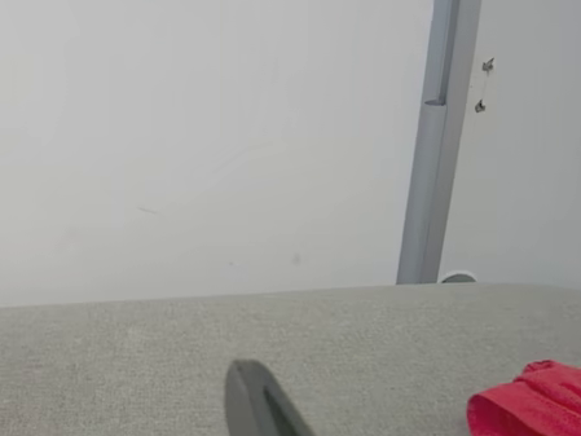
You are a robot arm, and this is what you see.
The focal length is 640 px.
Point (78, 393) is at a depth of 35 cm.
Point (43, 333) is at a depth of 41 cm.
Point (104, 102) is at a depth of 58 cm.
Point (356, 159) is at a depth of 67 cm.
Point (133, 347) is at a depth of 40 cm.
Point (280, 39) is at a depth of 61 cm.
